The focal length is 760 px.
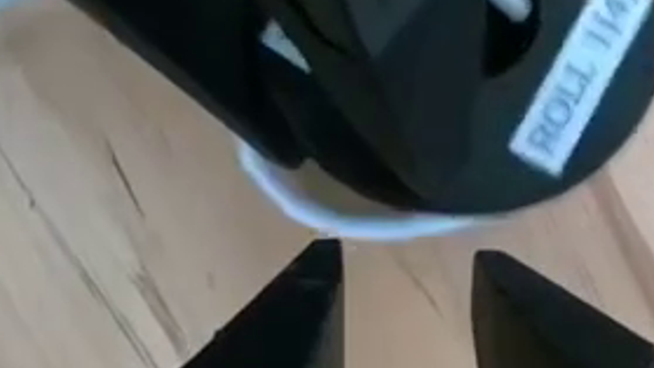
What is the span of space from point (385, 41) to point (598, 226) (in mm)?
83

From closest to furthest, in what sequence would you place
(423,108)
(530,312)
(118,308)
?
(530,312), (423,108), (118,308)

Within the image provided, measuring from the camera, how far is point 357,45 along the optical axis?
0.291 ft

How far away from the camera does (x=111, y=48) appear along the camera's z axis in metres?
0.153

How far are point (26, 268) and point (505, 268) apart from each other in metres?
0.100

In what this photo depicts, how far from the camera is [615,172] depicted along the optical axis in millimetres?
153

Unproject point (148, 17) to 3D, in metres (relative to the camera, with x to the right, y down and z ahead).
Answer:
(-0.027, -0.026, 0.116)

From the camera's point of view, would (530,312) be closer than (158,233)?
Yes

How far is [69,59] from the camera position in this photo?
15.3 cm

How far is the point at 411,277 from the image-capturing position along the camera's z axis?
0.153m

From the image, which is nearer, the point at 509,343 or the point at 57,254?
the point at 509,343

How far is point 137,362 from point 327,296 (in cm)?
7.9

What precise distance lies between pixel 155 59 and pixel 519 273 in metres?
0.065

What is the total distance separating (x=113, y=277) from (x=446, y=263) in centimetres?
6.6

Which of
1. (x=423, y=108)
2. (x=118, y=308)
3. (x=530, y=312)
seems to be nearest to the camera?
(x=530, y=312)

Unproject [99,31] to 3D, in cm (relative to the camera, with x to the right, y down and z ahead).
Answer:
(-4.6, -3.1, 15.3)

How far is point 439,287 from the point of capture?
15.3 centimetres

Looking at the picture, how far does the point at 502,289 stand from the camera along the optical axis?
0.291ft

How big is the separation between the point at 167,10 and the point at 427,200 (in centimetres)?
5.1

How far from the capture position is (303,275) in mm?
93

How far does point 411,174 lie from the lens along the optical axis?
113mm

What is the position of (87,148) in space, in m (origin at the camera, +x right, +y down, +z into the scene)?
(-0.048, -0.007, 0.153)
